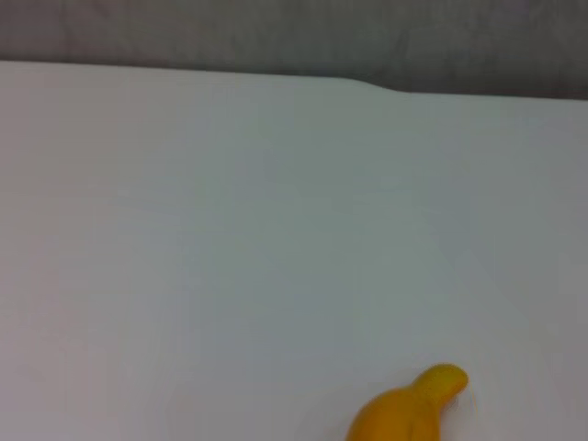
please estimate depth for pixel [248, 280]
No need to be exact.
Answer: 0.30 m.
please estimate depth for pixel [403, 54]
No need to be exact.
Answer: 0.48 m.
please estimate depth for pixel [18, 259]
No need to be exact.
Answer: 0.30 m.
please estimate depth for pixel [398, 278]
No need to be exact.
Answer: 0.30 m.
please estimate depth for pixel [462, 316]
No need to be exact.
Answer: 0.29 m.
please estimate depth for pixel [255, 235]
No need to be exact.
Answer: 0.33 m.
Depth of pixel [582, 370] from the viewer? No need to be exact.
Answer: 0.26 m.
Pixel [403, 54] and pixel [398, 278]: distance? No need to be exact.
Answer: 0.25 m.
